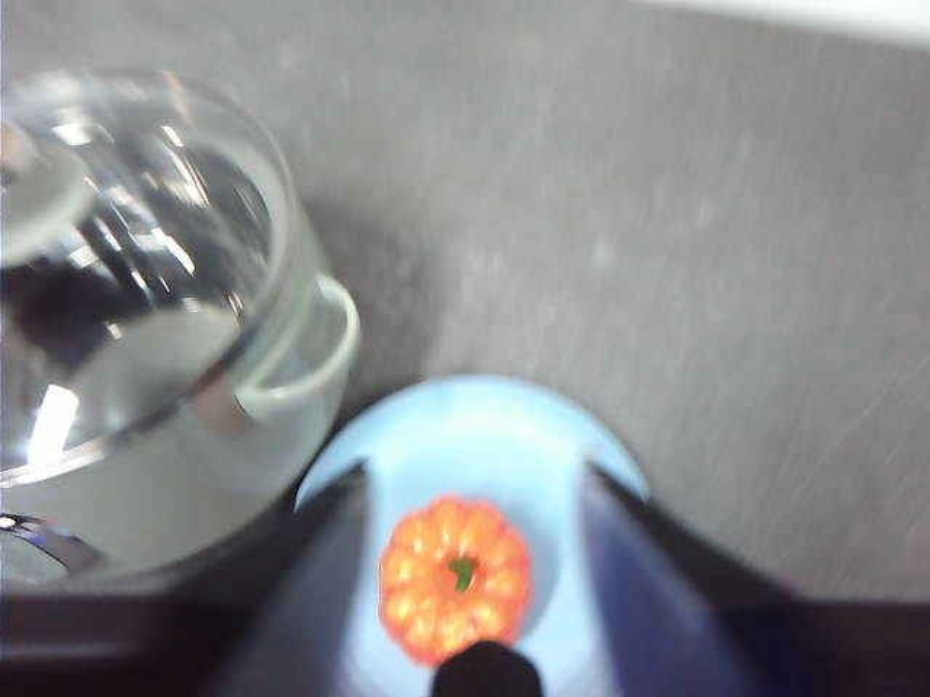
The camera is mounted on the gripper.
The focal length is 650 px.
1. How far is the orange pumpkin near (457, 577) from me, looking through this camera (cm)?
30.0 centimetres
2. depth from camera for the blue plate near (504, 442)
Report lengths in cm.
39.2 centimetres
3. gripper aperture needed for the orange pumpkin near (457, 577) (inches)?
2.8 inches
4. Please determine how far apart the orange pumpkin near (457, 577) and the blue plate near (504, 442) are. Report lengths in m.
0.107 metres
